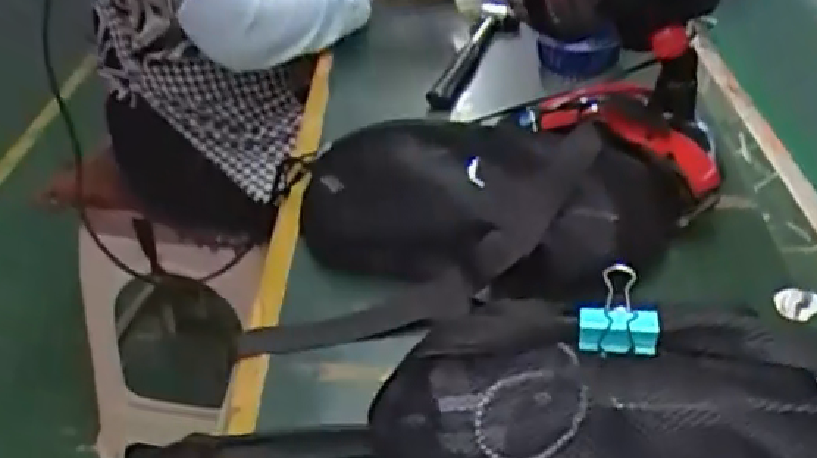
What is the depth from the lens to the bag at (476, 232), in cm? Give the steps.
Edges: (240, 357), (695, 87)
Actual size across the view ~ 40.3 cm
Size in the image = sqrt((695 - 240)**2 + (357 - 87)**2) = 529 px
Focal length ~ 860 px
Distance from the camera = focal length * actual size / size in the image = 860 * 40.3 / 529 = 65.5 cm
